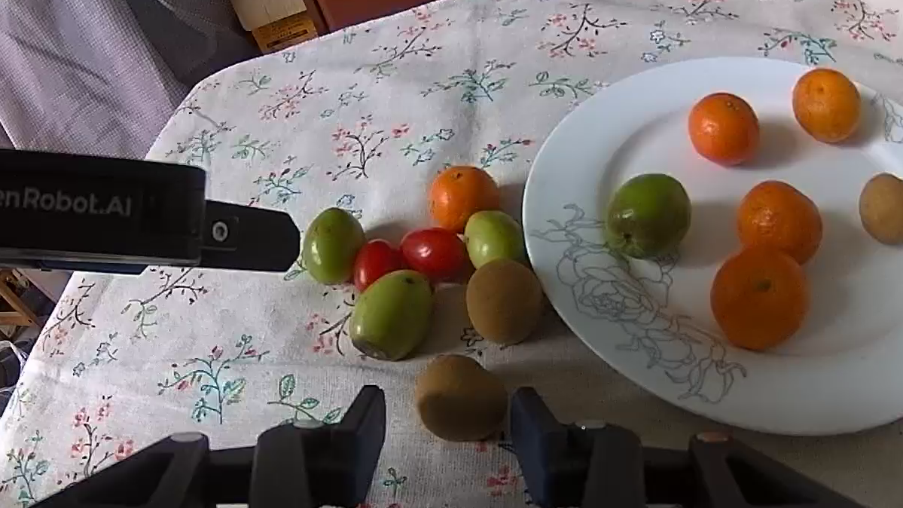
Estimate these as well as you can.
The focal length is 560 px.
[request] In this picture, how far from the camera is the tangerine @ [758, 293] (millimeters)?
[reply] I'd say 151 mm.
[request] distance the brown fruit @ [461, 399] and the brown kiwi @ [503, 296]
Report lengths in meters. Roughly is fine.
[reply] Roughly 0.06 m.
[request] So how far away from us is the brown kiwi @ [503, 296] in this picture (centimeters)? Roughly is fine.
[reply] That's 19 cm.
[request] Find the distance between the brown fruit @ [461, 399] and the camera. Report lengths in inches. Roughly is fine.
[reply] The camera is 6 in from the brown fruit @ [461, 399].
